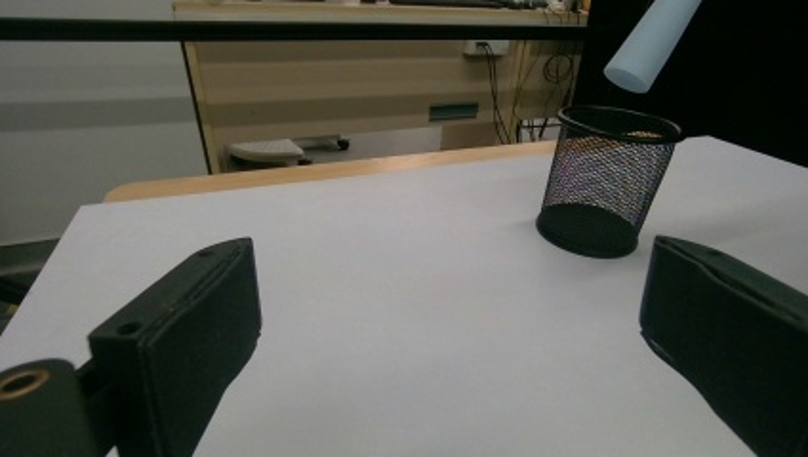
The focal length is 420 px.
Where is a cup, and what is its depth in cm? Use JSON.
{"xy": [618, 141], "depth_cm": 28.3}
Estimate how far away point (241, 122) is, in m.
1.358
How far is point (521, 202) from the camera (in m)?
0.402
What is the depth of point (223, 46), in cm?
122.1
